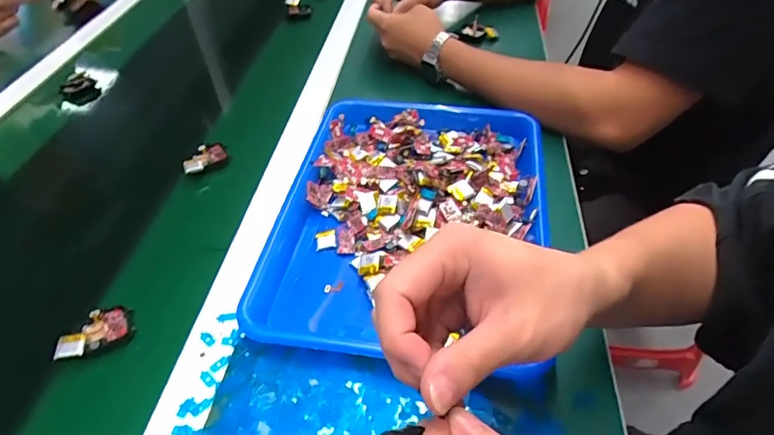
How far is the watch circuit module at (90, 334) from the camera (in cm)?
40.3
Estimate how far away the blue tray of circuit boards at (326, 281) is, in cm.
47.5
